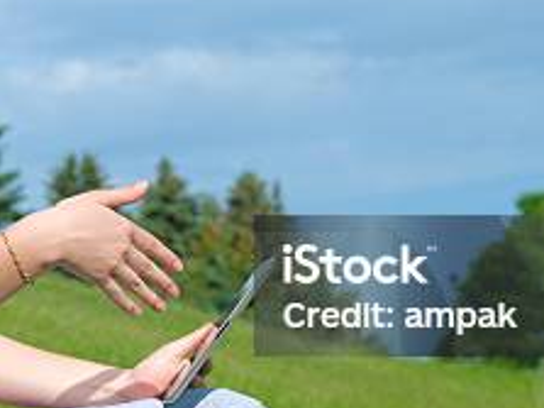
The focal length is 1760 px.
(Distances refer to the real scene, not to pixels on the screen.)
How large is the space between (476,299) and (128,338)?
8187 mm

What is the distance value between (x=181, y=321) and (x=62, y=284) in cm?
253

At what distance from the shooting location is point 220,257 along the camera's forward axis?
169 feet

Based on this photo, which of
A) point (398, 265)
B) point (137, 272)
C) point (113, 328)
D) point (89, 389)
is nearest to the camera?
point (137, 272)

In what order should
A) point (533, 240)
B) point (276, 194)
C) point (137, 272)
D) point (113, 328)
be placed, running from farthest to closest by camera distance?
1. point (276, 194)
2. point (533, 240)
3. point (113, 328)
4. point (137, 272)

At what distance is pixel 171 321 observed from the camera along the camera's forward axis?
65.7 feet

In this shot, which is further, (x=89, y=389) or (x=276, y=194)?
(x=276, y=194)

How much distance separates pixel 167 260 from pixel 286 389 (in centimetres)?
1106

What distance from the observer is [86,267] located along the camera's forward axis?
149 inches

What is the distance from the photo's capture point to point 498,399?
63.6 feet

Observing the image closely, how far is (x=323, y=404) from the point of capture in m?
14.1

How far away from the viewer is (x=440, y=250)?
16.5 metres

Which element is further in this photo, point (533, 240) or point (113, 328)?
point (533, 240)

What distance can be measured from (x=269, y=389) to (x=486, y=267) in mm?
11662

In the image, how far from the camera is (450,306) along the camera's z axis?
19.9 metres

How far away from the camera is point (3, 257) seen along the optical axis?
3.79 metres

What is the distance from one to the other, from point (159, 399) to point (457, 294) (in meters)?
17.3

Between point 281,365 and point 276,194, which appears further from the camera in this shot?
point 276,194

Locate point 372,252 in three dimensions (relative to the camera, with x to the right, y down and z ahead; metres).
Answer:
(0.82, 0.40, 14.71)

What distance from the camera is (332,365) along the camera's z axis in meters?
19.4

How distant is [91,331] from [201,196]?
3895 cm

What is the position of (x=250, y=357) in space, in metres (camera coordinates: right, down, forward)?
(-0.23, 1.55, 17.86)

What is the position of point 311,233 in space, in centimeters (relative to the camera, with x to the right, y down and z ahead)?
(36, 27, 1667)
